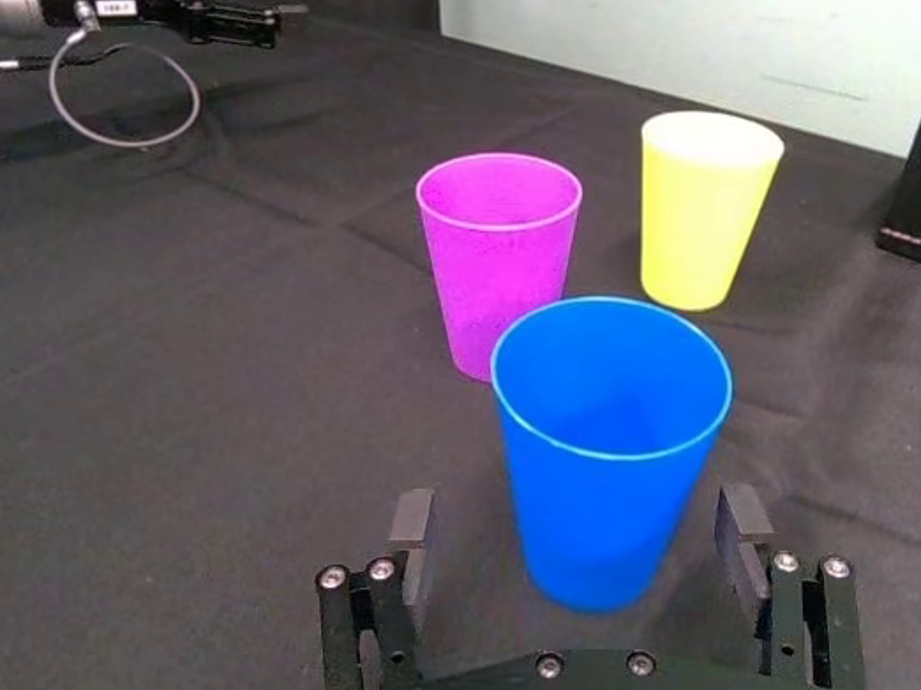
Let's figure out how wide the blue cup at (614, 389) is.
6 cm.

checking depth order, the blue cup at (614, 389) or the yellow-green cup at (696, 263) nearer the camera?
The blue cup.

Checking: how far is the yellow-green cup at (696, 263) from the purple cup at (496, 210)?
10 cm.

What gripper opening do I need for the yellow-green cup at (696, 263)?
5 cm.

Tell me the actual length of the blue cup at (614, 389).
9 cm.

